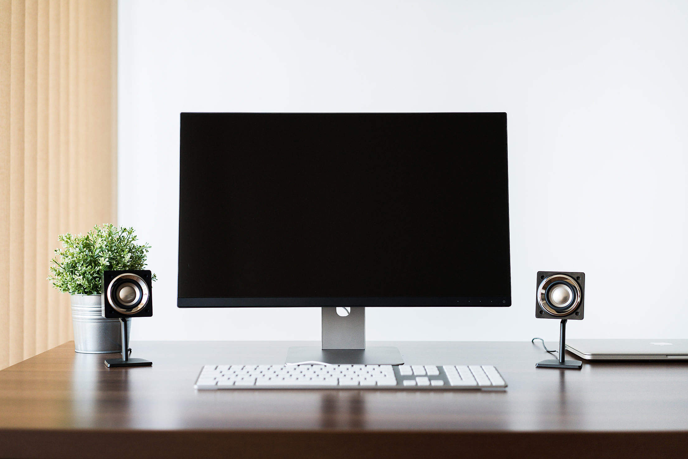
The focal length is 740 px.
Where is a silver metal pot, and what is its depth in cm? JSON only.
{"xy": [95, 327], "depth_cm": 125.9}
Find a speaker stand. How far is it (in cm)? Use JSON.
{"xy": [126, 352], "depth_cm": 118.8}
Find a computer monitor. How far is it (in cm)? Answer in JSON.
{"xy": [342, 215], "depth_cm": 122.4}
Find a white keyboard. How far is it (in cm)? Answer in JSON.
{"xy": [350, 378], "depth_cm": 105.1}
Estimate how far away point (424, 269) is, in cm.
121.3
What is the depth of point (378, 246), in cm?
121.9
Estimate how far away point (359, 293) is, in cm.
120.9
